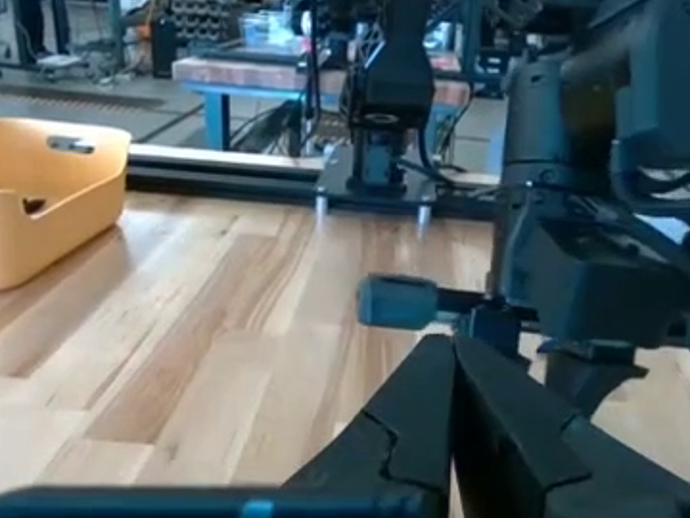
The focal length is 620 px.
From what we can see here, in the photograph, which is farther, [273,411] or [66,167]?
[66,167]

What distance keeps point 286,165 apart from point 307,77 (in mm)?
881

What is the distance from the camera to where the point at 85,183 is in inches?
23.82

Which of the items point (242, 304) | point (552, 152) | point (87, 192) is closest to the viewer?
point (552, 152)

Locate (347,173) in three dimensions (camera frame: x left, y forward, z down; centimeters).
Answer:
(-0.5, 68.3, -9.3)

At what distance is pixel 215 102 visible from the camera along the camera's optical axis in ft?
5.46

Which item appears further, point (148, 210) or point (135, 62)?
point (135, 62)

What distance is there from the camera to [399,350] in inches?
16.38

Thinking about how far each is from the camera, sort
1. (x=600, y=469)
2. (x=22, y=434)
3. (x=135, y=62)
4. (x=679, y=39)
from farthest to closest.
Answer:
(x=135, y=62) > (x=22, y=434) > (x=679, y=39) > (x=600, y=469)

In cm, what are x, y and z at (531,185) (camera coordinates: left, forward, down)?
(-8.3, 26.7, -3.3)

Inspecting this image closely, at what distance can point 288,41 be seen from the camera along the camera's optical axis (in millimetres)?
1820

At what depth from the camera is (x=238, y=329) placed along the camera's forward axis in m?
0.43

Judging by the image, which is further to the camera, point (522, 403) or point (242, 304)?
point (242, 304)

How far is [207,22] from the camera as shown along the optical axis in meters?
5.11

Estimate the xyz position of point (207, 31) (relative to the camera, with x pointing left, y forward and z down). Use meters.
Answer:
(1.094, 5.128, -1.837)

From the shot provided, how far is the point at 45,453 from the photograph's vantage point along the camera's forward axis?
1.040 feet

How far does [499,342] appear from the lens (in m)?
0.27

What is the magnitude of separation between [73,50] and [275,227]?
5.20 meters

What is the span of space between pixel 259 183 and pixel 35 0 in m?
5.12

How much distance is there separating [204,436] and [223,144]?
146.2cm

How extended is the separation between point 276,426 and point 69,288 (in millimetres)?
224

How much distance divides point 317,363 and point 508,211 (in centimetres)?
17.8

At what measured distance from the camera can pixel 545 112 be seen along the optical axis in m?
0.26
